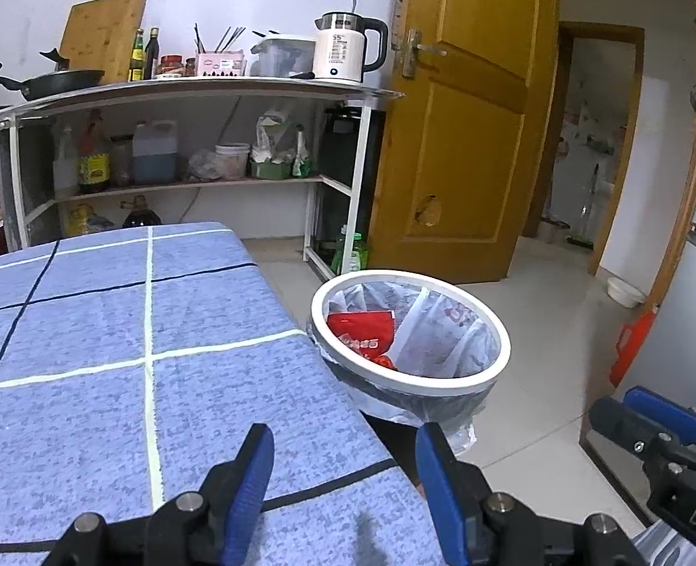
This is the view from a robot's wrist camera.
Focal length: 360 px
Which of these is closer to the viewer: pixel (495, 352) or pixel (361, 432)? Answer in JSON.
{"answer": "pixel (361, 432)"}

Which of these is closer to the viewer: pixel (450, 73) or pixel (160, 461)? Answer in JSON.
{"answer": "pixel (160, 461)"}

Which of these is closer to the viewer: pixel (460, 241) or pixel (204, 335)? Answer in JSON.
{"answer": "pixel (204, 335)"}

